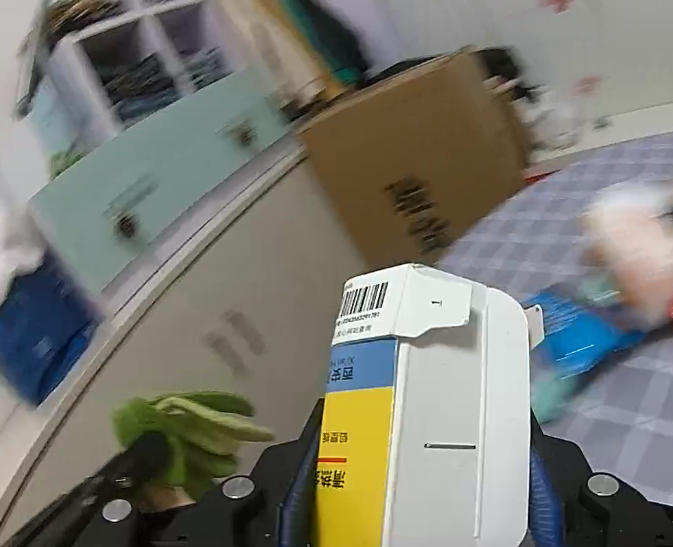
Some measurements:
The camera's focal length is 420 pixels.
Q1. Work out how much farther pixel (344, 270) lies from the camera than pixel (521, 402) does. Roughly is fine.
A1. ~1078 millimetres

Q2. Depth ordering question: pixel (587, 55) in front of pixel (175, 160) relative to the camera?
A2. no

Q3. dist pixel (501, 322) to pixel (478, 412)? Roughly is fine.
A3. ~25 millimetres

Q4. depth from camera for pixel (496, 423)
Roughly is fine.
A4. ~86 millimetres

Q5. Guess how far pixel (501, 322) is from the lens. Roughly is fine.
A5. ~100 millimetres

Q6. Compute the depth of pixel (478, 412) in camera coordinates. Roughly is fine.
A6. ~88 millimetres

